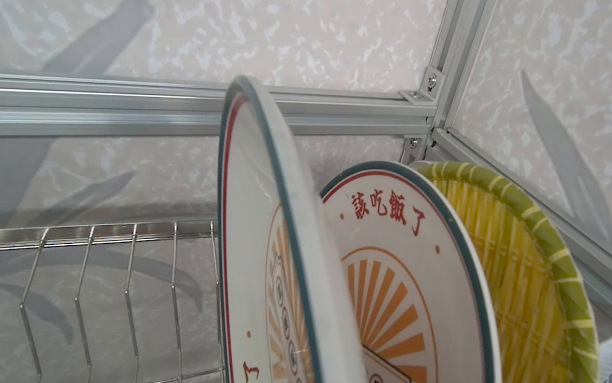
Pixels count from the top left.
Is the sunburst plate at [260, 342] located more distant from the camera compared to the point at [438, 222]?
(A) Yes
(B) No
A
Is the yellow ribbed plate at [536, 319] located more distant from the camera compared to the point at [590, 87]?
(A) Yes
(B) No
B
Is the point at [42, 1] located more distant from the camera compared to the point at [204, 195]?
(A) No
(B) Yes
A
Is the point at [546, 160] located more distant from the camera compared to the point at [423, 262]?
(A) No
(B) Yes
B
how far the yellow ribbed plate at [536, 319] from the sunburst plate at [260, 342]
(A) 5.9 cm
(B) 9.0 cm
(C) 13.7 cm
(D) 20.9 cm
C
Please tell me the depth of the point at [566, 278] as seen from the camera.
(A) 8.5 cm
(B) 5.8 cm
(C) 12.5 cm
C
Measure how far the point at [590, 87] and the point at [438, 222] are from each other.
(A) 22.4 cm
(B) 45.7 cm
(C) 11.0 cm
A
